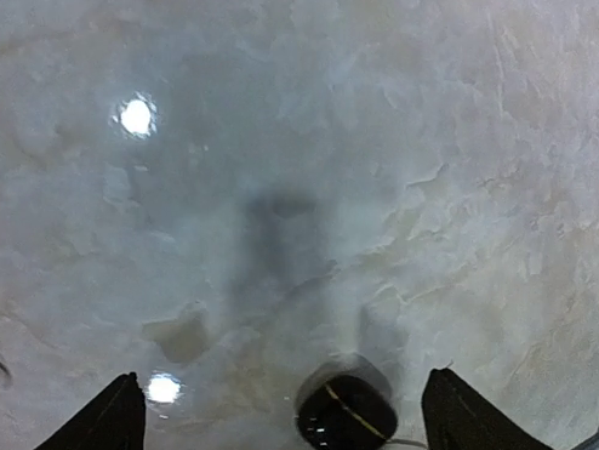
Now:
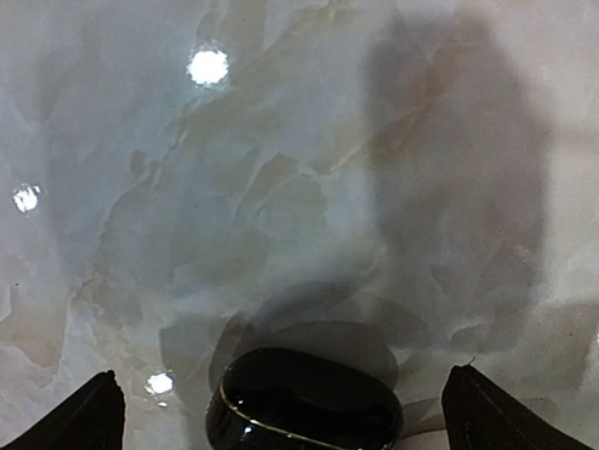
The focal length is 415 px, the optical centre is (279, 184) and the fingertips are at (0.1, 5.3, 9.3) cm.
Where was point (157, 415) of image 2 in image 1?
[246, 409]
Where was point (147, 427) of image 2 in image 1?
[235, 418]
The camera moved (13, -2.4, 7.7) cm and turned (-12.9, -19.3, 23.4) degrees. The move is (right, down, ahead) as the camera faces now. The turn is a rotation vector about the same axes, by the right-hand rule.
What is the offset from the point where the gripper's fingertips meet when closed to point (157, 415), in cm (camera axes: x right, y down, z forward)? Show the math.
Same point in image 1: (246, 409)
Lens distortion: too large to triangulate
Depth by eye ≈ 12.5 cm
Right of the camera ≈ -4.3 cm
Down from the camera ≈ 8.0 cm
From the fingertips = (right, down, depth) − fingertips = (-4.3, 8.0, 12.5) − (0.1, 5.3, 9.3) = (-4.4, 2.7, 3.2) cm
If I closed now, would that point be between the fingertips? no
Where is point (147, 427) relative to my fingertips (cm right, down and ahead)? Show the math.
Same point in image 1: (235, 418)
Lens distortion: too large to triangulate
Depth by eye ≈ 12.7 cm
Right of the camera ≈ -4.8 cm
Down from the camera ≈ 8.8 cm
From the fingertips = (right, down, depth) − fingertips = (-4.8, 8.8, 12.7) − (0.1, 5.3, 9.3) = (-4.9, 3.5, 3.4) cm
If I closed now, would that point be between the fingertips? no
